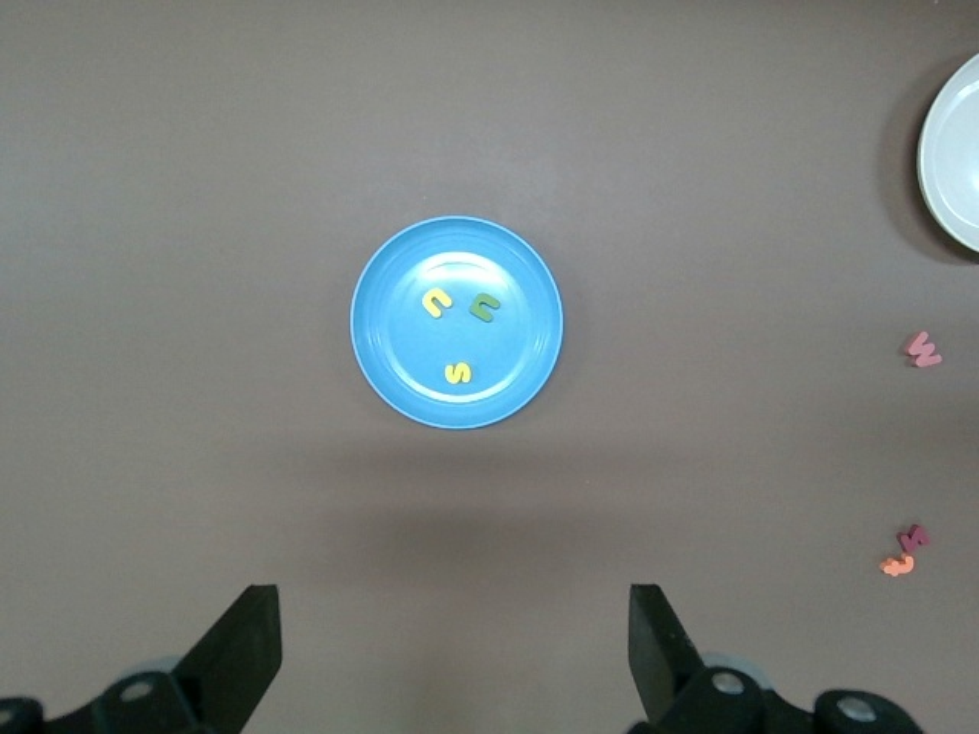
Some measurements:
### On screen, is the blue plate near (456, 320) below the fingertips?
no

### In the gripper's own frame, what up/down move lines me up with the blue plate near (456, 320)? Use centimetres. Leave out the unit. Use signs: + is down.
-7.8

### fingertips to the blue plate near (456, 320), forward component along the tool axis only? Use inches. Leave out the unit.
16.2

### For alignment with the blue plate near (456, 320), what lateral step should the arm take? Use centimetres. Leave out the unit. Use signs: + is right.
-2.6

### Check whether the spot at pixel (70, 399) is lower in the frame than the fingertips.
no

